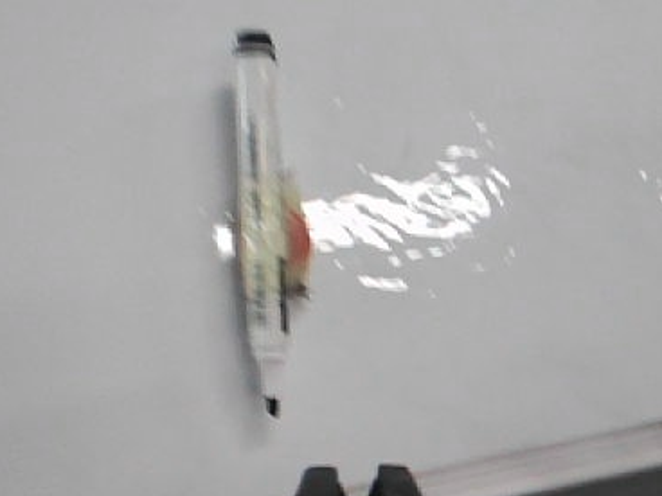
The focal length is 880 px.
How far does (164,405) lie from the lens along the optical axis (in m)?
0.34

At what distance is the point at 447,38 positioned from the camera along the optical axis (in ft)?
1.20

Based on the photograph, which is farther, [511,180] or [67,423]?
[511,180]

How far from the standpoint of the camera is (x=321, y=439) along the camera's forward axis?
35.5 centimetres

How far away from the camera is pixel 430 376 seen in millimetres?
363

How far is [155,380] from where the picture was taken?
1.116ft

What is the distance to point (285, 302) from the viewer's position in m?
0.33

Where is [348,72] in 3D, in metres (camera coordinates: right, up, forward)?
(0.007, 0.070, 0.358)

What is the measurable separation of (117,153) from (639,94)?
21.9 centimetres

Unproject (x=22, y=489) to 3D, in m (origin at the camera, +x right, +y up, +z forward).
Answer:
(-0.114, -0.090, 0.331)

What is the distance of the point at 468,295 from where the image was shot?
366 mm

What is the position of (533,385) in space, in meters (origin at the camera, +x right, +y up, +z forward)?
(0.086, -0.058, 0.371)

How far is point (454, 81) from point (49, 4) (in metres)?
0.16

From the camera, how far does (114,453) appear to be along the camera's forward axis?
33.8 cm

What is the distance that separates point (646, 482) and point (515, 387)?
0.08m

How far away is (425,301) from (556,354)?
0.06 m

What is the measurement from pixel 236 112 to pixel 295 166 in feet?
0.10

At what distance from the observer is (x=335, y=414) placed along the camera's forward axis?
14.00 inches

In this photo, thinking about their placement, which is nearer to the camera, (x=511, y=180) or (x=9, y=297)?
(x=9, y=297)

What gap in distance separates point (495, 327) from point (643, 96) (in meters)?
0.12
